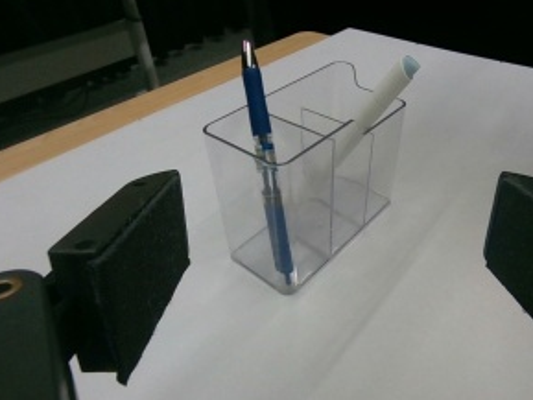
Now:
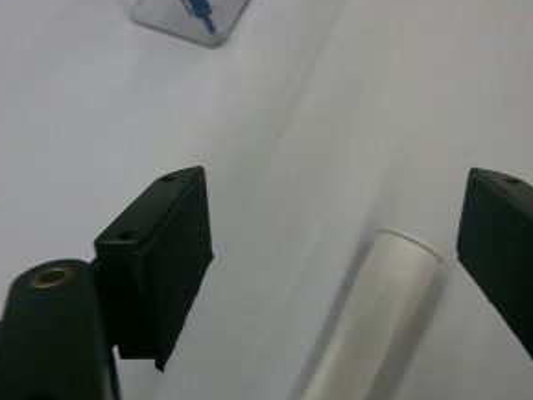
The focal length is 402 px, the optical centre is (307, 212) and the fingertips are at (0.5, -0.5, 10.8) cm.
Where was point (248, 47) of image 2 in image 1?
[311, 300]
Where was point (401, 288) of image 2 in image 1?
out of view
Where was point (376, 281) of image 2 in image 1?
out of view
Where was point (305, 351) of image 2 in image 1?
out of view
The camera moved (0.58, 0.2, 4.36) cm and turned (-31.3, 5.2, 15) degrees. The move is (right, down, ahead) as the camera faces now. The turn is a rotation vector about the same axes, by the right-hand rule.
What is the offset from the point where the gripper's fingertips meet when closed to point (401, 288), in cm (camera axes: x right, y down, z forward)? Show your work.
In image 1: out of view, so can't triangulate
Depth ≈ 13.8 cm
Right of the camera = (x - centre x) · depth / focal length = (401 - 307) · 13.8 / 402 = 3.2 cm
Down from the camera = (y - centre y) · depth / focal length = (288 - 212) · 13.8 / 402 = 2.6 cm
From the fingertips = (right, down, depth) - fingertips = (3.2, 2.6, 13.8) - (0.5, -0.5, 10.8) = (2.7, 3.1, 3.0) cm
Would the fingertips close on that exact spot? no
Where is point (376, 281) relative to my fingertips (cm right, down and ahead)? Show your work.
In image 1: out of view, so can't triangulate
Depth ≈ 13.8 cm
Right of the camera = (x - centre x) · depth / focal length = (376 - 307) · 13.8 / 402 = 2.4 cm
Down from the camera = (y - centre y) · depth / focal length = (281 - 212) · 13.8 / 402 = 2.4 cm
From the fingertips = (right, down, depth) - fingertips = (2.4, 2.4, 13.8) - (0.5, -0.5, 10.8) = (1.9, 2.9, 3.0) cm
Would the fingertips close on that exact spot? no
